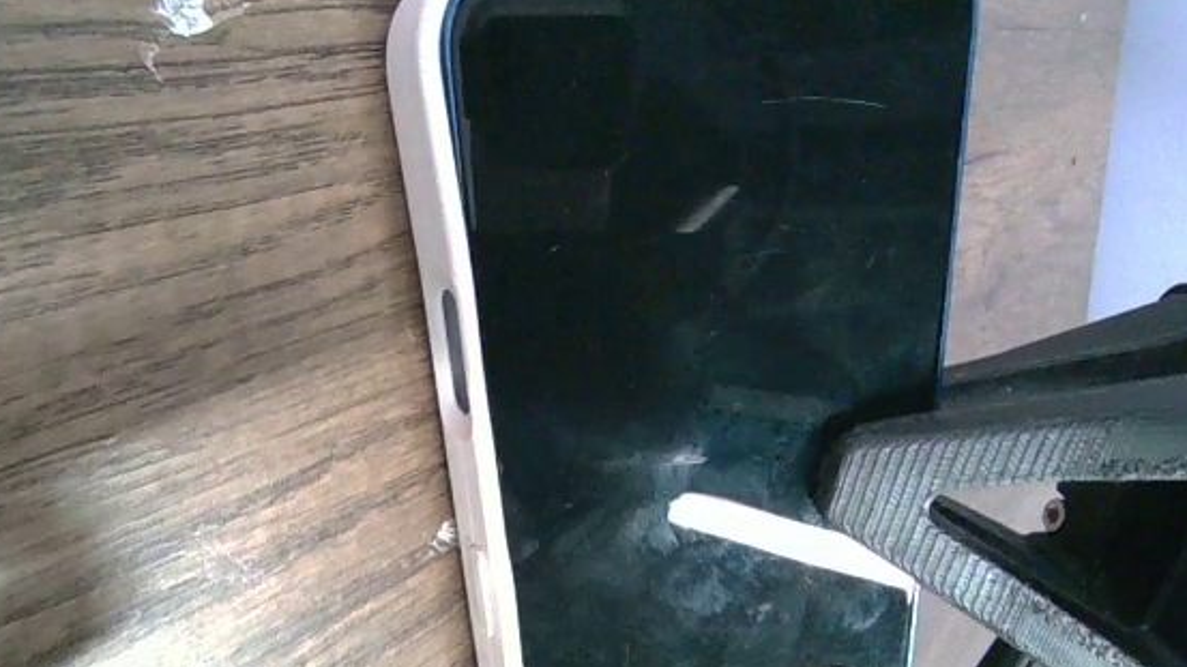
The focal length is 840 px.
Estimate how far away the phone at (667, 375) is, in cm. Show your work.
True size: about 7.6 cm
Edge pixels: (439, 391), (938, 358)
Apparent size = sqrt((938 - 439)^2 + (391 - 358)^2) = 500 px
Depth = focal length * true size / apparent size = 840 * 7.6 / 500 = 12.8 cm
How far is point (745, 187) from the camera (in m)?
0.12
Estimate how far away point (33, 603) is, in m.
0.10
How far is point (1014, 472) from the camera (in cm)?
12.1
